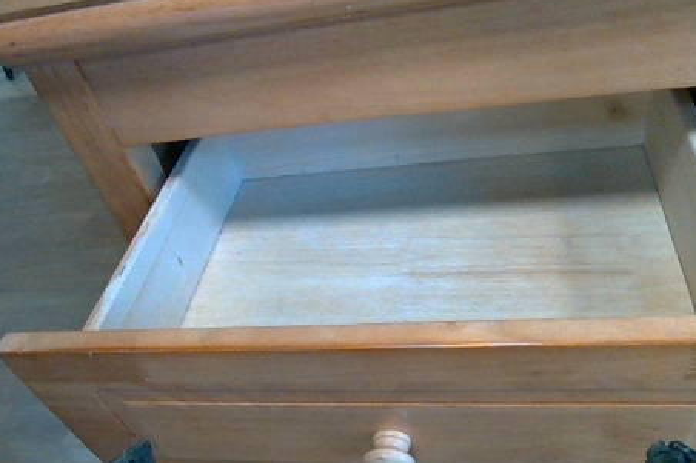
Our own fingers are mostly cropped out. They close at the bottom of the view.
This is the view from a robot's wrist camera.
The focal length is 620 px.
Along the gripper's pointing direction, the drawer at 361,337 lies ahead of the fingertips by 5 inches.
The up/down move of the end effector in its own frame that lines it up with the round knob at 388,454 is 5 inches down.
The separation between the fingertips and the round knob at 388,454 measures 8 inches.
